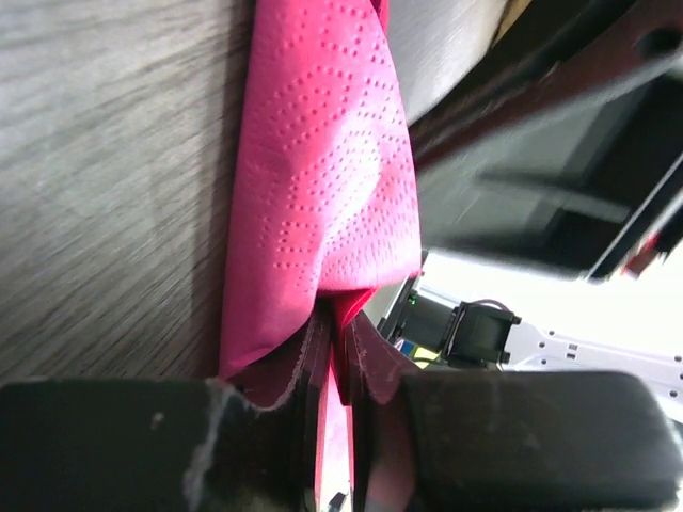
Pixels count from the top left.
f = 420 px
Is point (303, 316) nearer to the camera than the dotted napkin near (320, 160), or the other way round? dotted napkin near (320, 160)
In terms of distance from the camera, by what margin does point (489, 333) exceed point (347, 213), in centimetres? 40.0
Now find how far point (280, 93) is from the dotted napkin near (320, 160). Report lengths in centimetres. 1.3
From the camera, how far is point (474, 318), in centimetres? 50.4
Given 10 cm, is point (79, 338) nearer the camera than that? Yes.
